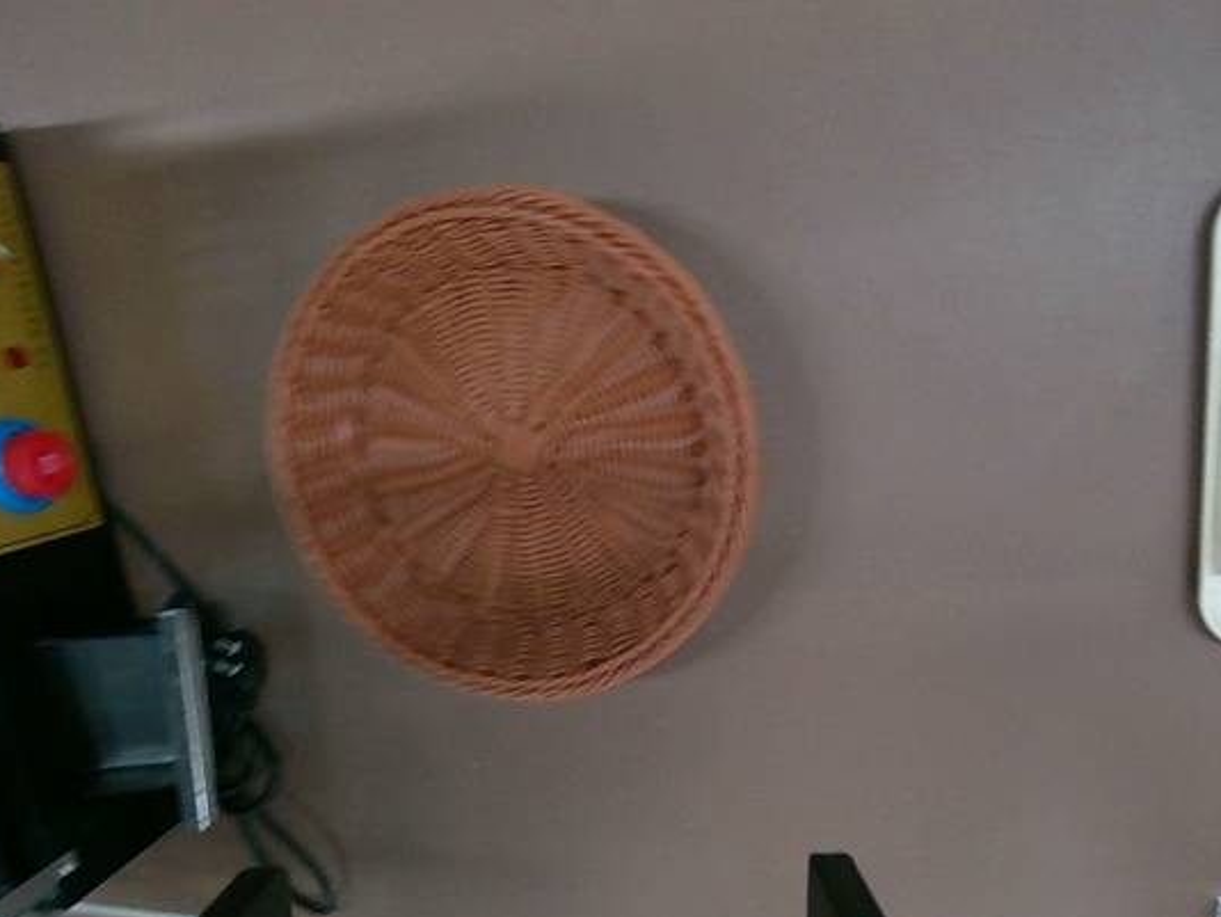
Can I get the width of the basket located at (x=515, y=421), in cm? 28.9 cm
